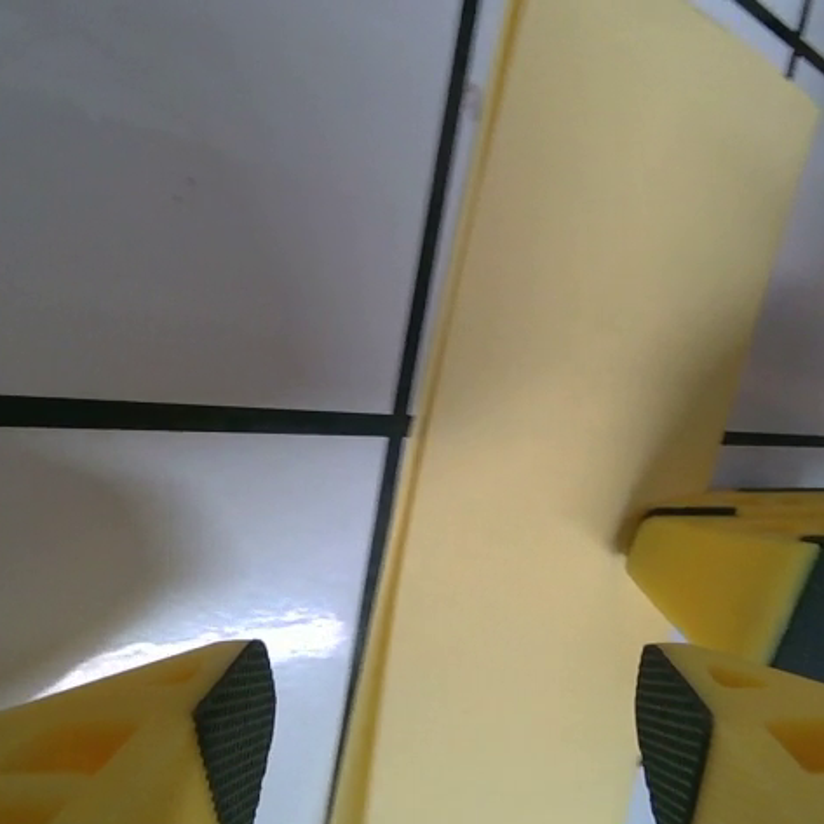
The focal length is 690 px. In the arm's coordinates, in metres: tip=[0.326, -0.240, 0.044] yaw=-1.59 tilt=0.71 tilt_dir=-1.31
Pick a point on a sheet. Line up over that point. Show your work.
Sheet: pixel (622, 262)
Spot straight below the gripper: (326, 576)
Error right in the image ≈ 0.072 m
Error up in the image ≈ 0.051 m
Image right, in the arm's axes = (cos(yaw), sin(yaw)) = (cos(-1.59), sin(-1.59)) = (-0.019, -1.000)
Image up, in the arm's axes = (-sin(yaw), cos(yaw)) = (1.000, -0.019)
Move = error right × image right + error up × image up = 0.072 × (-0.019, -1.000) + 0.051 × (1.000, -0.019) = (0.050, -0.073) m
Goal = tip + move = (0.326, -0.240) + (0.050, -0.073) = (0.376, -0.313) m
Length of the move = √(0.050² + (-0.073)²) = 0.088 m
Lined up before the move (within 0.02 m)? 0.088 ≥ 0.02, so no
